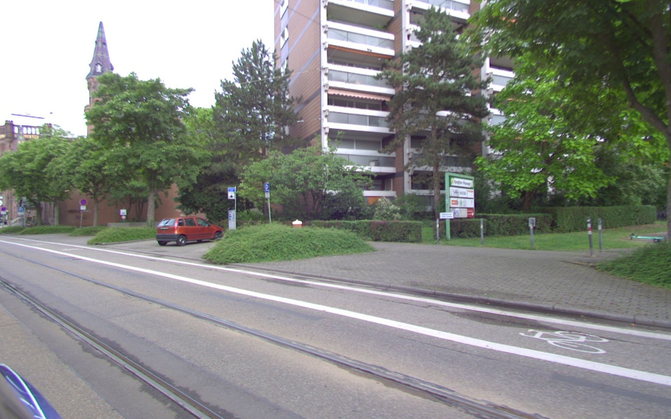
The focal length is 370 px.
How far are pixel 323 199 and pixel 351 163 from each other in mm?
2779

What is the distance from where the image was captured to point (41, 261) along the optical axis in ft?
42.5

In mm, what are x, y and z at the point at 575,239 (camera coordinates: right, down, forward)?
(9837, 1222, 15556)

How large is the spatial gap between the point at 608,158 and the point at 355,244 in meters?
17.4

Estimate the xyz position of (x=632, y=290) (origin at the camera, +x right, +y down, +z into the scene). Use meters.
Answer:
(5.36, 1.42, 6.86)

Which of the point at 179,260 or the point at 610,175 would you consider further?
the point at 610,175

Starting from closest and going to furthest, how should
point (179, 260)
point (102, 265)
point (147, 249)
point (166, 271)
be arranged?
point (166, 271), point (102, 265), point (179, 260), point (147, 249)

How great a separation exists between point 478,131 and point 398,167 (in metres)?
6.70

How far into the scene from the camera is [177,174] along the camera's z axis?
2498 centimetres

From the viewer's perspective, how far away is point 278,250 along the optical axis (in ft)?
40.9

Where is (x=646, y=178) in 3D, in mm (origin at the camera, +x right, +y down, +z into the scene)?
(17116, -1643, 20989)

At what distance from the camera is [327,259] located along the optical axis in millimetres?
12149

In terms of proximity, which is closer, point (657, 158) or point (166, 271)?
point (166, 271)

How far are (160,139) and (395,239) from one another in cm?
1882

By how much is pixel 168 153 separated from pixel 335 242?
44.9ft

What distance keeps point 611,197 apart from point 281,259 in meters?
20.4

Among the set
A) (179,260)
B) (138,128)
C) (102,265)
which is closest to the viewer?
(102,265)

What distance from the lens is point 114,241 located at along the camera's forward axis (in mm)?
20749

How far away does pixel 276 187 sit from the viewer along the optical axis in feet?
65.4

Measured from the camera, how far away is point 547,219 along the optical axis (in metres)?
18.8

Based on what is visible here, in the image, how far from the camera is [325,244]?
13.2 metres

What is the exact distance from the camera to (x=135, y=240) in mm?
22137
